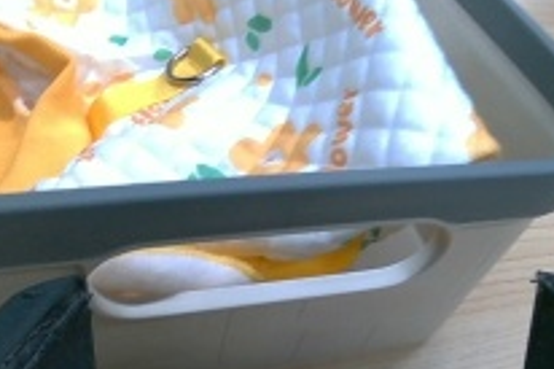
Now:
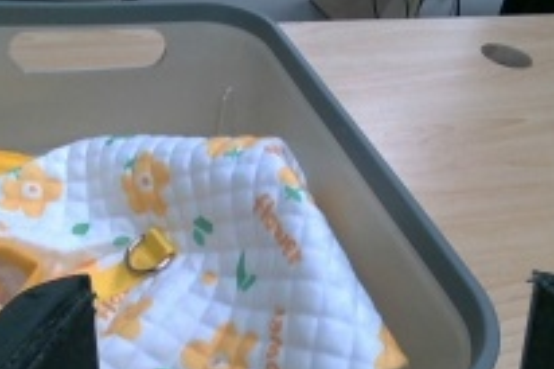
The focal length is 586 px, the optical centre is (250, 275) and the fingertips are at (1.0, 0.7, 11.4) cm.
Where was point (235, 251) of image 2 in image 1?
[297, 45]
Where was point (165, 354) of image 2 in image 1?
[212, 149]
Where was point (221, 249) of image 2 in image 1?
[280, 47]
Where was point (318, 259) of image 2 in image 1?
[402, 30]
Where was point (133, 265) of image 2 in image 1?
[175, 74]
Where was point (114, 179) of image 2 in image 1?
out of view
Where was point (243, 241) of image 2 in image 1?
[308, 30]
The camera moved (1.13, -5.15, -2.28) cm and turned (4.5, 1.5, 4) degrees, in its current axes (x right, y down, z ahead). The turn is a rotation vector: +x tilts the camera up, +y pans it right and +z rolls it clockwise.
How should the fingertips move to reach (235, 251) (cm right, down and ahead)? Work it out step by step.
In image 1: (297, 45)
Lens distortion: small
Corrected for the turn = (297, 45) rotated by (-4.5, -1.5, -4) degrees = (266, 95)
Disparity in y = 95 − 251 = -156 px
Pixels from centre = 95 − 275 = -180 px
Depth = (focal length × move down − pixels from centre × move ahead) ÷ disparity = (586 × (-5.15) − (-180) × (-2.28)) ÷ (-156) = (-3017.9 − 410.4) ÷ (-156) = -3428.3 ÷ (-156) = 22.0 cm
Right of the camera = (x − centre x) × depth ÷ focal length = (235 − 250) × 22.0 ÷ 586 = -0.6 cm
Down from the camera = (y − centre y) × depth ÷ focal length = (251 − 275) × 22.0 ÷ 586 = -0.9 cm
Offset = (right, down, depth) − fingertips = (-0.6, -0.9, 22.0) − (1.0, 0.7, 11.4) = (-1.6, -1.6, 10.6) cm
Between the fingers? no
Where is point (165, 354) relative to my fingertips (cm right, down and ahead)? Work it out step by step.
In image 1: (212, 149)
Lens distortion: small
Corrected for the turn = (212, 149) rotated by (-4.5, -1.5, -4) degrees = (190, 200)
Disparity in y = 200 − 354 = -154 px
Pixels from centre = 200 − 275 = -75 px
Depth = (focal length × move down − pixels from centre × move ahead) ÷ disparity = (586 × (-5.15) − (-75) × (-2.28)) ÷ (-154) = (-3017.9 − 171) ÷ (-154) = -3188.9 ÷ (-154) = 20.7 cm
Right of the camera = (x − centre x) × depth ÷ focal length = (165 − 250) × 20.7 ÷ 586 = -3.0 cm
Down from the camera = (y − centre y) × depth ÷ focal length = (354 − 275) × 20.7 ÷ 586 = 2.8 cm
Offset = (right, down, depth) − fingertips = (-3.0, 2.8, 20.7) − (1.0, 0.7, 11.4) = (-4.0, 2.1, 9.3) cm
Between the fingers? no
